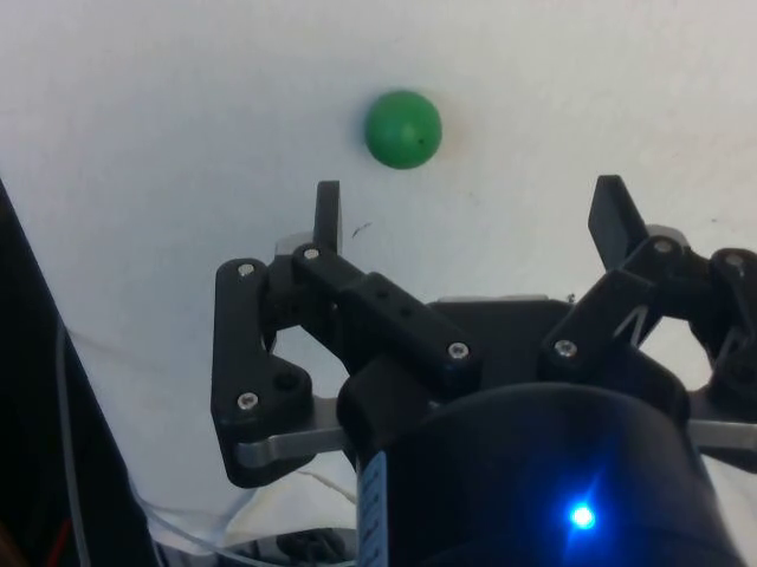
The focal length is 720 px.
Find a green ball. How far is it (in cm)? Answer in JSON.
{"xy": [403, 130], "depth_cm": 38.9}
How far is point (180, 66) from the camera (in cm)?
41.1
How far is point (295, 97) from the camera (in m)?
0.419
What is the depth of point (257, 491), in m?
0.678
